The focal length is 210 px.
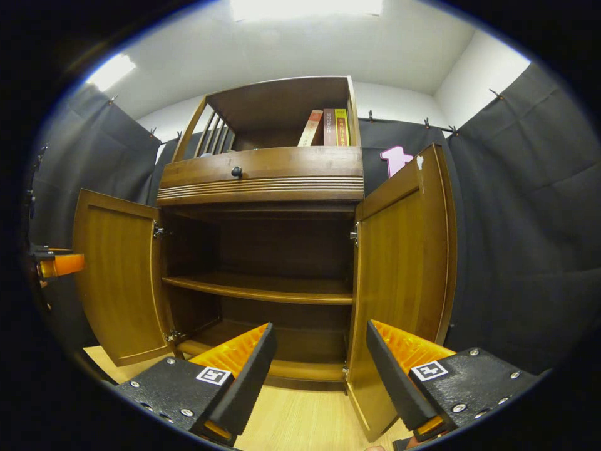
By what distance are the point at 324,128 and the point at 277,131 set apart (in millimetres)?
409

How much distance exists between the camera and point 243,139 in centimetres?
97.9

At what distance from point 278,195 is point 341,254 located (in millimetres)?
436

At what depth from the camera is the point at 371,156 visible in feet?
3.285

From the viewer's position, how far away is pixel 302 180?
43.5cm

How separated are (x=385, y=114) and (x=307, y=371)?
2.202m

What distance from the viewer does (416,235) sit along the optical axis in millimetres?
172

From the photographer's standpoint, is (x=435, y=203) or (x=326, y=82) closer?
(x=435, y=203)

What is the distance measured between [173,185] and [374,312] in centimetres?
59.9

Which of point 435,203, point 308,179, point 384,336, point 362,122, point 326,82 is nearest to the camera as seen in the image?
point 384,336

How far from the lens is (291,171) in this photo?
1.458 ft

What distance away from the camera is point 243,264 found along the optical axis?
810 mm

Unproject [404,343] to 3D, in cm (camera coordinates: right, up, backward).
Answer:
(6.4, -8.4, -9.3)

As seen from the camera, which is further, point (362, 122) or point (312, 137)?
point (362, 122)

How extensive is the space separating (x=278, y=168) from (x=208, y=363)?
0.442 meters

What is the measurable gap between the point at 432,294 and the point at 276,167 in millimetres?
425

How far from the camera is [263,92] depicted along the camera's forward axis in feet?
2.122

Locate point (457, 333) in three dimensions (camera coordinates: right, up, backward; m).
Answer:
(0.839, -0.666, -0.679)

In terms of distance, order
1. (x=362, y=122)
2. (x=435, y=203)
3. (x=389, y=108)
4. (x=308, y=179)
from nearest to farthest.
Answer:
(x=435, y=203), (x=308, y=179), (x=362, y=122), (x=389, y=108)

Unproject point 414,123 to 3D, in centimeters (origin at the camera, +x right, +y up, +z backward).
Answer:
(74.4, 78.5, -101.3)

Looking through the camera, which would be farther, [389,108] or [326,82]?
[389,108]

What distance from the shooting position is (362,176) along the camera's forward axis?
0.417 meters

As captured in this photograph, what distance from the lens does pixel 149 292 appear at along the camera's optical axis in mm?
429
